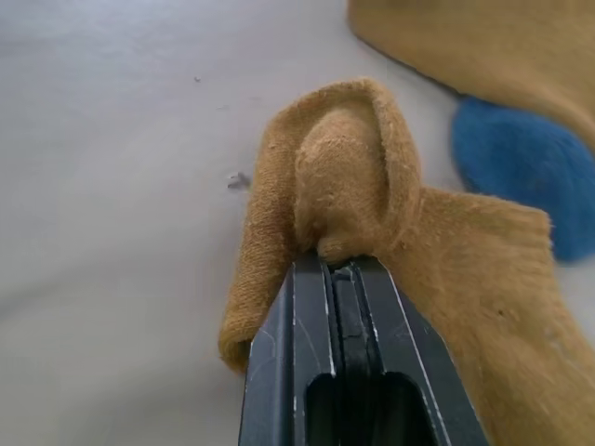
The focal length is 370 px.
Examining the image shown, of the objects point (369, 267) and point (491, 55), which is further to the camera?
point (491, 55)

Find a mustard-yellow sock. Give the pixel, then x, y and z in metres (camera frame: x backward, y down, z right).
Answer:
(345, 186), at (-0.090, -0.009, 0.013)

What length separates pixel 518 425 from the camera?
8.3 cm

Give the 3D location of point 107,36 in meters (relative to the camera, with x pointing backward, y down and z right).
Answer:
(-0.159, -0.082, -0.082)

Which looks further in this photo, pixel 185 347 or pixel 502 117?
pixel 502 117

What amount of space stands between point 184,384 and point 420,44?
0.166 m

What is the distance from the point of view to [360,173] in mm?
92

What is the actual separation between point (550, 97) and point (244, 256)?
0.134m

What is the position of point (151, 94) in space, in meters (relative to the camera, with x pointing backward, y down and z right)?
(-0.144, -0.051, -0.056)

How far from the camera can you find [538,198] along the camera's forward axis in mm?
124

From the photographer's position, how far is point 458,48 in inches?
6.24

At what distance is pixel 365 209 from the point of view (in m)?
0.090

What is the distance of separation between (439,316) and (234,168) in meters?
0.081

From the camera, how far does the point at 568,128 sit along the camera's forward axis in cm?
13.3

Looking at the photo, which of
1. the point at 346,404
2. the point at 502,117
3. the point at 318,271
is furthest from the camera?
the point at 502,117

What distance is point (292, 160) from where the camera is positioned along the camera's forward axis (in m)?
0.106

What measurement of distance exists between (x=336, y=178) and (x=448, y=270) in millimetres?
40

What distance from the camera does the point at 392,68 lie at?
170 millimetres
